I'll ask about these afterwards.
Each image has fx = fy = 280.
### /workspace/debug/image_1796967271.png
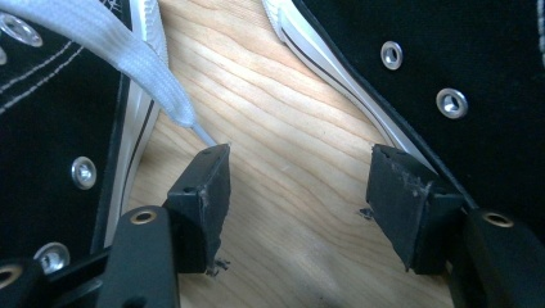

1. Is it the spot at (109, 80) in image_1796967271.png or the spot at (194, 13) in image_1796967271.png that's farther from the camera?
spot at (194, 13) in image_1796967271.png
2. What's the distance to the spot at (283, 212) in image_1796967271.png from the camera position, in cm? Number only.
10.6
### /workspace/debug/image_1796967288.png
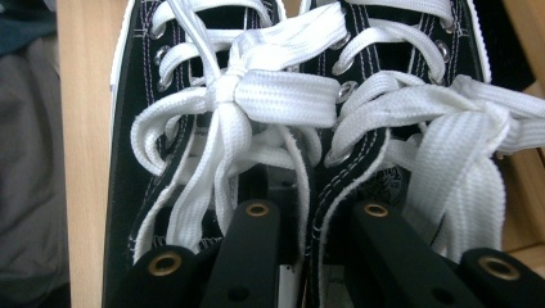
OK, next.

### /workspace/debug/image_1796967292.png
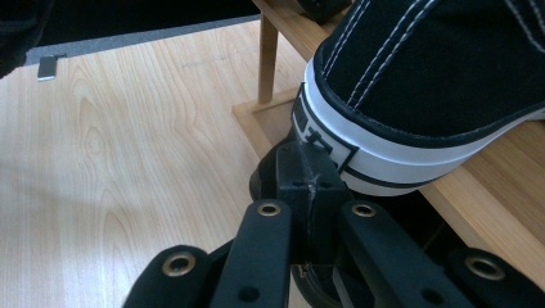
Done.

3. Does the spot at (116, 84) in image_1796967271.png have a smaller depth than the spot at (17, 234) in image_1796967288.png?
Yes
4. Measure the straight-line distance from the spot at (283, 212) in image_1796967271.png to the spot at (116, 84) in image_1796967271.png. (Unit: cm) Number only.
7.3
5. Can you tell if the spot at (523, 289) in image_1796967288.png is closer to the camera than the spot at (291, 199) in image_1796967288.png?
Yes
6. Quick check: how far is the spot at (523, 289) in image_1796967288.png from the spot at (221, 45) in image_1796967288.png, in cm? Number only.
11.3
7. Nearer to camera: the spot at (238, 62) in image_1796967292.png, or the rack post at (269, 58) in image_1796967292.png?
rack post at (269, 58) in image_1796967292.png
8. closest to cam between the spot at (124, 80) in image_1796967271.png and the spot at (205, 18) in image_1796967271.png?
spot at (124, 80) in image_1796967271.png
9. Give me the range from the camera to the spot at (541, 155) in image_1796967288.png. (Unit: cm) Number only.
31.0
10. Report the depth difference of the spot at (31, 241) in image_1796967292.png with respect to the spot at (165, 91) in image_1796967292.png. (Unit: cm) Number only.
-12.7
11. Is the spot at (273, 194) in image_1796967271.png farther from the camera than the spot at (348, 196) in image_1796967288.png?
Yes
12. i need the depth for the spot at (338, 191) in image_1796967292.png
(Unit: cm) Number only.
8.2
